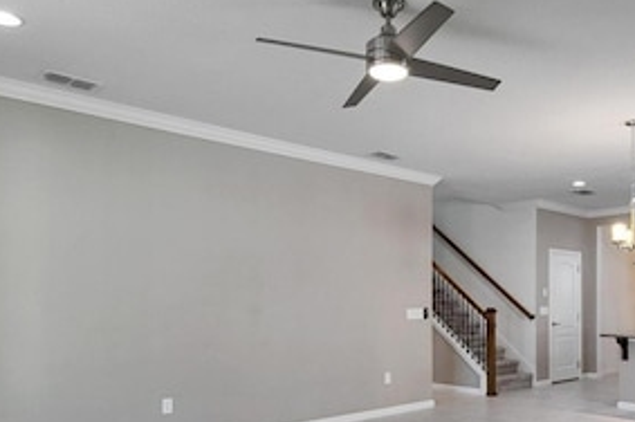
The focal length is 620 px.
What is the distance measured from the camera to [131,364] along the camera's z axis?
524cm

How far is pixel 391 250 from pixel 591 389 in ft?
12.6

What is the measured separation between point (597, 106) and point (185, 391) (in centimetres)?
416

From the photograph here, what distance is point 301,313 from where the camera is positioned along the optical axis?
20.4 ft

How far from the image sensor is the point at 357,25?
3.65 m

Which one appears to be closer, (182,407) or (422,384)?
(182,407)

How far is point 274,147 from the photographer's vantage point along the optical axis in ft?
20.5

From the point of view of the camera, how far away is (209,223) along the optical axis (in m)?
5.82

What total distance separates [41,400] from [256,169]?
8.72 ft

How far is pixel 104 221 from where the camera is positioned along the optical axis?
5.32 m

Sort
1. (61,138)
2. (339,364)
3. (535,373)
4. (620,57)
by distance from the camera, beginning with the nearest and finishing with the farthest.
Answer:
(620,57), (61,138), (339,364), (535,373)

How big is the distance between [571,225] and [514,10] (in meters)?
7.14

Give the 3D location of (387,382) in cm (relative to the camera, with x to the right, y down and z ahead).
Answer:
(79, 194, 672)

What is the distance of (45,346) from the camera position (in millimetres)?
4926

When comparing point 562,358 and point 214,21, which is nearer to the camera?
point 214,21

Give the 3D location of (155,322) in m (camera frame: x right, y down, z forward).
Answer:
(-1.30, 0.96, 5.41)

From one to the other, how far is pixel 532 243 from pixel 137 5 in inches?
272

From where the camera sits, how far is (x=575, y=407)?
22.0 feet

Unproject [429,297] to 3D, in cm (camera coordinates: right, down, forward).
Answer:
(139, 107, 736)

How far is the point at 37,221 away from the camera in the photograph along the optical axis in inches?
198

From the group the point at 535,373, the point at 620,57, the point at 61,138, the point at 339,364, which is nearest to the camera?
the point at 620,57

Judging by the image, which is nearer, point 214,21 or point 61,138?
point 214,21

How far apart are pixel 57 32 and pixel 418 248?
14.4 ft
